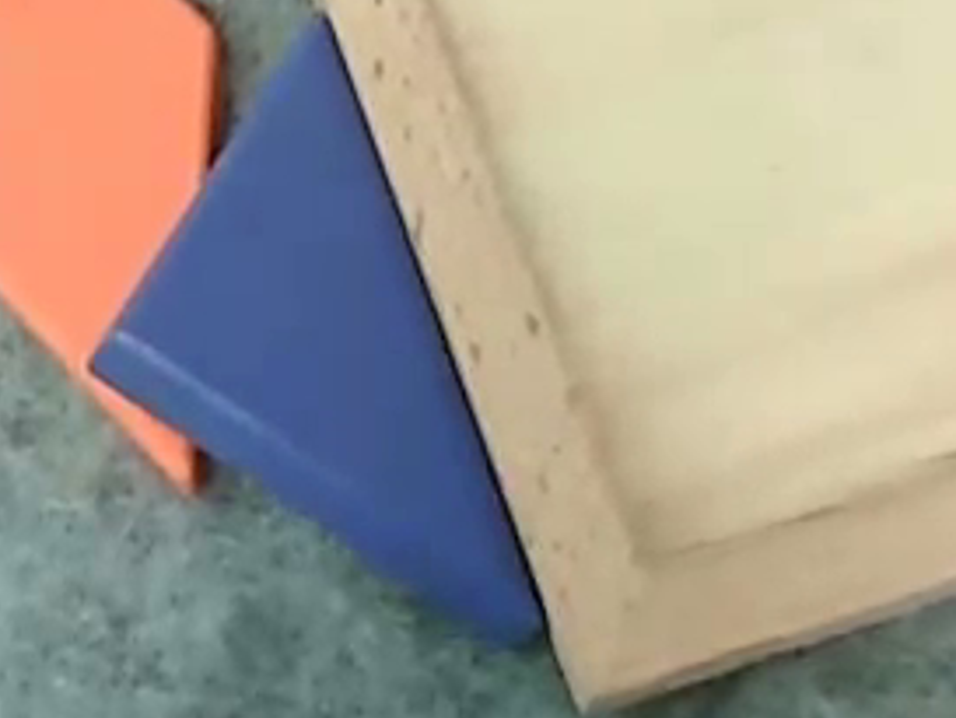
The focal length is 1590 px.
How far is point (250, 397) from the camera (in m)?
0.136
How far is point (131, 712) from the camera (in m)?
0.139
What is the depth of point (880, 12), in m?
0.144
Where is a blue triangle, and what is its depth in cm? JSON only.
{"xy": [278, 334], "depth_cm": 13.7}
